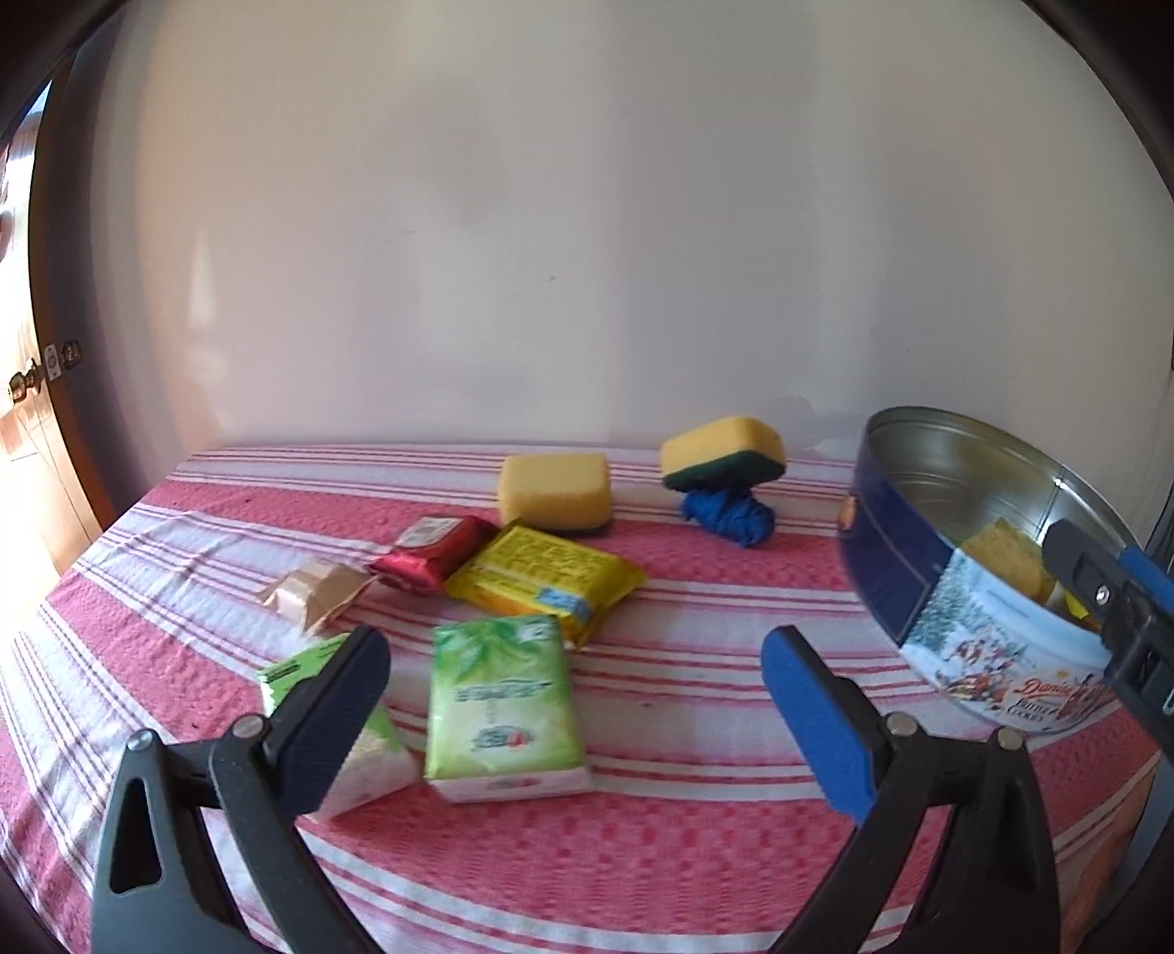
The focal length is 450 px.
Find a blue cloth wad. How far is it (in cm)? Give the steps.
Pixel: (731, 518)
Edge pixels: (717, 536), (739, 491)
Apparent size = sqrt((739 - 717)^2 + (536 - 491)^2) = 50 px
Real size: about 2.9 cm
Depth = focal length * real size / apparent size = 450 * 2.9 / 50 = 26.1 cm
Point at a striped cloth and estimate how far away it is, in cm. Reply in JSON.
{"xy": [661, 845], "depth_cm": 11.7}
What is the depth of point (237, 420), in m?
0.408
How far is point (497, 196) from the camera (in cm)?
27.0
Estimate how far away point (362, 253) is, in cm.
30.2
